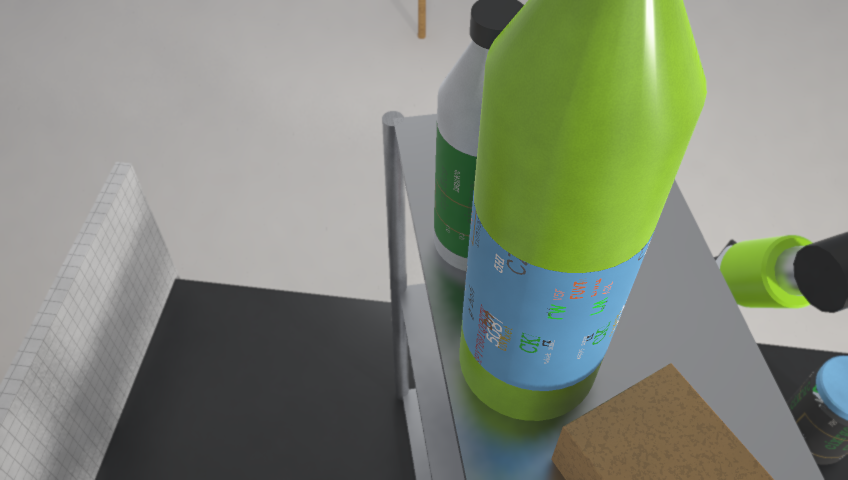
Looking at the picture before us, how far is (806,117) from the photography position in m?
2.400

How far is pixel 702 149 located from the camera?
2.310 metres

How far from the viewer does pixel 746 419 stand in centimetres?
46.3

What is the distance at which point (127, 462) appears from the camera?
0.956 m

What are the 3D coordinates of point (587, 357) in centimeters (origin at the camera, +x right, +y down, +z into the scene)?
(8.8, 6.4, 41.0)

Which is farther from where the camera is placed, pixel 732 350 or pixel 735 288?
pixel 735 288

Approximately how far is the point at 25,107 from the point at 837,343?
2444 mm

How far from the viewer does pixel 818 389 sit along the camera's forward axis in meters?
0.891

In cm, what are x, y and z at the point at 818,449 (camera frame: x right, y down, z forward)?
(48.3, 25.7, 93.0)

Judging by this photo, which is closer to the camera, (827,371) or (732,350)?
(732,350)

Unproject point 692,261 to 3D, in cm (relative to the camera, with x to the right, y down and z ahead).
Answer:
(19.0, 1.5, 53.6)

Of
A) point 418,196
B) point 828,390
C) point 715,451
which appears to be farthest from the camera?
point 828,390

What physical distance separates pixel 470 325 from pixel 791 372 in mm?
789

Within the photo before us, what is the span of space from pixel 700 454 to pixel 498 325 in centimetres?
12.7

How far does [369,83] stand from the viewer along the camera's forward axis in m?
2.483

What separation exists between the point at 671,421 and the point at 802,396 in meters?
0.613

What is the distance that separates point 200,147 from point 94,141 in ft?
1.073

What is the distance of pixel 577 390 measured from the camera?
443 millimetres

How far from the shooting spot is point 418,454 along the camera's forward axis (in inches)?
37.61

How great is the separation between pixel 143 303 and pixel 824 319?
5.502ft

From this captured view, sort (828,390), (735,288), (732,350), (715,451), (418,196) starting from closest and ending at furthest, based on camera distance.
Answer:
(715,451), (732,350), (418,196), (735,288), (828,390)

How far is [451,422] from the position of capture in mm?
721

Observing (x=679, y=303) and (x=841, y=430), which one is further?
(x=841, y=430)
